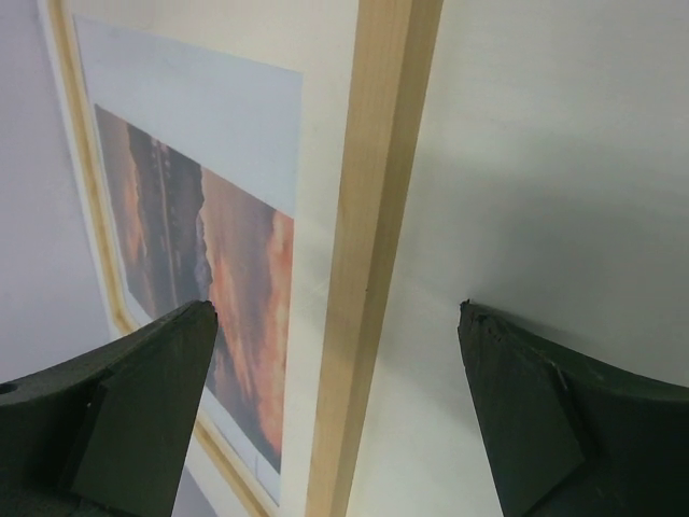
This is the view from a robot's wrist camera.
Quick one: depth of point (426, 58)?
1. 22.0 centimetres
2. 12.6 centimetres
2
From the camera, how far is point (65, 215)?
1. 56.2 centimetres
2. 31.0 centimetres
1
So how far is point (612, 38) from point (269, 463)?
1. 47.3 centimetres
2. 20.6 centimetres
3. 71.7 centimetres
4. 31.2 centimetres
4
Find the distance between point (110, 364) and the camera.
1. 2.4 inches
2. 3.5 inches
2
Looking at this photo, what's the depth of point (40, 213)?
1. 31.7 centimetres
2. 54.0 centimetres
2
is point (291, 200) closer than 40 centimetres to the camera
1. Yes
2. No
1
